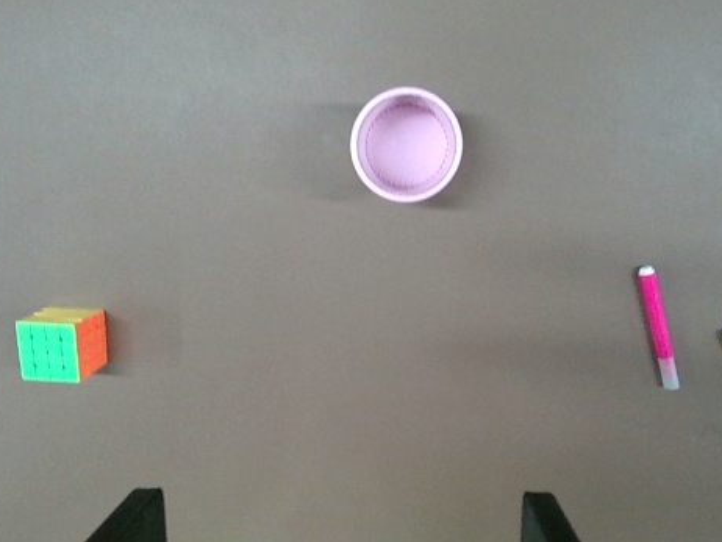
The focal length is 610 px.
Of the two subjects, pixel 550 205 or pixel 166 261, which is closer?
pixel 550 205

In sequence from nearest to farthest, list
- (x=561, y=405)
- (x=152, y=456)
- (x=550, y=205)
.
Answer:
(x=550, y=205), (x=561, y=405), (x=152, y=456)

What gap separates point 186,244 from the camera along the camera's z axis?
2.049 ft

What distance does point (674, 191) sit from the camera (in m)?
0.57

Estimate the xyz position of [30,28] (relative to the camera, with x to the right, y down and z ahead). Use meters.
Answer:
(-0.315, -0.230, 0.595)

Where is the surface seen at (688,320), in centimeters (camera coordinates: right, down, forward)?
(33.0, 5.1, 59.6)

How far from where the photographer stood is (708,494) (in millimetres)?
629

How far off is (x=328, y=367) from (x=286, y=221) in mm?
159

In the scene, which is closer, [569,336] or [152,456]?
[569,336]

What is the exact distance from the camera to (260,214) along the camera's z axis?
612 mm

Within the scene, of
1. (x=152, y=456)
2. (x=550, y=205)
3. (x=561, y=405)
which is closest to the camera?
(x=550, y=205)

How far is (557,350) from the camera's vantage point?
0.61 m

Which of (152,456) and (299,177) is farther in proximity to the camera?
(152,456)

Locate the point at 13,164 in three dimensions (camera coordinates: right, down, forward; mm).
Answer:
(-350, -106, 623)

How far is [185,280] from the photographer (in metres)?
0.63

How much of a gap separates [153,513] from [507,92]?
1.693 feet

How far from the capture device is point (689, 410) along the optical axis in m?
0.61

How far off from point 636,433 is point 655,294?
0.15 m

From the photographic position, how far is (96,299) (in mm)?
644

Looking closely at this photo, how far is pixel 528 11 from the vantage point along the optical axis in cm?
55.5

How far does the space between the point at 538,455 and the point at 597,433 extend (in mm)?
67

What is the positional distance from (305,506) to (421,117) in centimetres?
43.8

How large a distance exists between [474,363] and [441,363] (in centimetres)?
3.4
